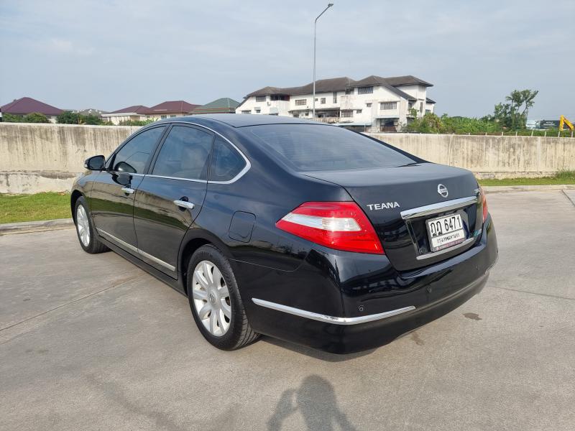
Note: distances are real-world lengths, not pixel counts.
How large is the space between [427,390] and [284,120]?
7.52ft

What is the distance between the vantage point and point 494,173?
48.8 feet

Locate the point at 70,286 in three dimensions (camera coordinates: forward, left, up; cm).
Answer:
(430, 208, -68)

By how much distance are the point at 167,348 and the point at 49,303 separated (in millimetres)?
1508

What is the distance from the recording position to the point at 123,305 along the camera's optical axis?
3.85m

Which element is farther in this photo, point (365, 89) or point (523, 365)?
point (365, 89)

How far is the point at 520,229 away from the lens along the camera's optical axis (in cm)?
675

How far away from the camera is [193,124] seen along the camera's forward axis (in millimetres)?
3555

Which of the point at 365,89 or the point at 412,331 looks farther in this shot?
the point at 365,89

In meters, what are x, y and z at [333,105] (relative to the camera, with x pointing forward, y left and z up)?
(74.06, -7.53, 18.21)

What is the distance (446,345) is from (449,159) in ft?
39.5

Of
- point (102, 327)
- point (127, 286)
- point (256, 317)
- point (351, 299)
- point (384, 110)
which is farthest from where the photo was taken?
point (384, 110)

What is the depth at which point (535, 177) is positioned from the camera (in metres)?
15.5

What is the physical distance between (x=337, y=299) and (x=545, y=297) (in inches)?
103

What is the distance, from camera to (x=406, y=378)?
8.76 feet

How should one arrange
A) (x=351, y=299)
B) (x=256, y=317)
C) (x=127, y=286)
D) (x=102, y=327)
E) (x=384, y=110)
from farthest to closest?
1. (x=384, y=110)
2. (x=127, y=286)
3. (x=102, y=327)
4. (x=256, y=317)
5. (x=351, y=299)

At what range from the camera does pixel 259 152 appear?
2.87 meters

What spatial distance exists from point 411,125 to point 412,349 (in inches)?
2298

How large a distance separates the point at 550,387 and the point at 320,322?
1.40 m

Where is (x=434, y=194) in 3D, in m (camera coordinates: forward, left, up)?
(2.59, -0.85, 0.12)

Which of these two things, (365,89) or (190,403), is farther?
(365,89)

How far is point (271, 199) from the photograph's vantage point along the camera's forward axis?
255 cm

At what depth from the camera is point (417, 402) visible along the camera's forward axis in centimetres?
242
